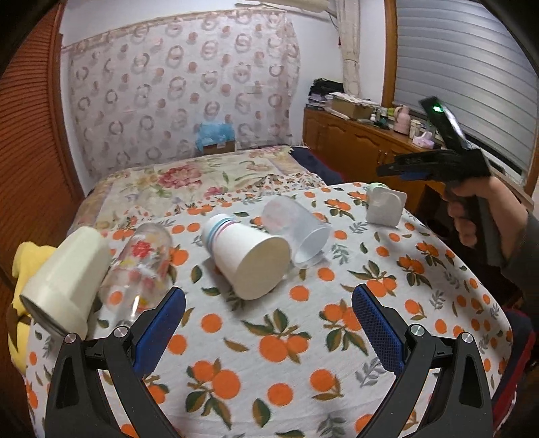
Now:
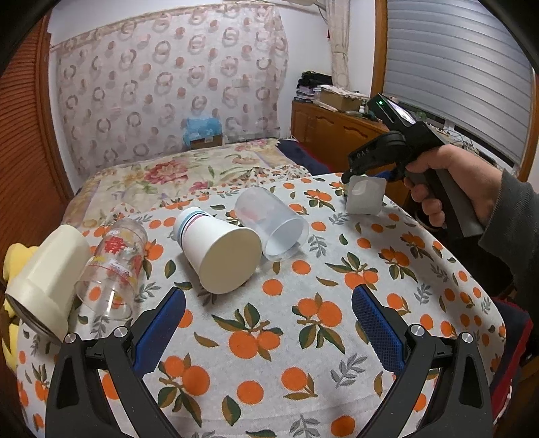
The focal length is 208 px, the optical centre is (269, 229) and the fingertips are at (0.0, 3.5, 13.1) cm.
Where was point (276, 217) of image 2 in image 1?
[300, 225]
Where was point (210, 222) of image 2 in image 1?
[242, 230]
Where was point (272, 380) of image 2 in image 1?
[301, 382]
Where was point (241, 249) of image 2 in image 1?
[273, 257]
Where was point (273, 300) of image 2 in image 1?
[300, 306]
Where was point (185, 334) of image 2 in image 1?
[214, 339]
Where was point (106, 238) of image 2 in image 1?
[133, 242]
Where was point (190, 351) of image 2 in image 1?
[220, 356]
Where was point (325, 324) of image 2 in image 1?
[349, 329]
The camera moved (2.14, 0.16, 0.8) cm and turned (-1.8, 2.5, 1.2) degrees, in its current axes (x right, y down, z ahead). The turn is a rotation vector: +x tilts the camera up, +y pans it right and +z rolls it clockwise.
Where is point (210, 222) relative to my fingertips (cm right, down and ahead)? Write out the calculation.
In image 1: (242, 230)
Lens distortion: too large to triangulate
Estimated depth ≈ 18.9 cm
Right of the camera = (x - centre x) * depth / focal length = (210 - 269) * 18.9 / 208 = -5.4 cm
Down from the camera = (y - centre y) * depth / focal length = (222 - 229) * 18.9 / 208 = -0.6 cm
From the fingertips = (right, down, depth) - fingertips = (-5.4, -0.6, 18.9) - (0.0, 3.5, 13.1) = (-5.4, -4.1, 5.8) cm
Between the fingers? no
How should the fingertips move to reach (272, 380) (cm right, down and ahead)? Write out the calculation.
In image 1: (301, 382)
Lens distortion: too large to triangulate
Estimated depth ≈ 13.7 cm
Right of the camera ≈ 0.3 cm
Down from the camera ≈ 12.4 cm
From the fingertips = (right, down, depth) - fingertips = (0.3, 12.4, 13.7) - (0.0, 3.5, 13.1) = (0.3, 8.9, 0.6) cm
Between the fingers? no
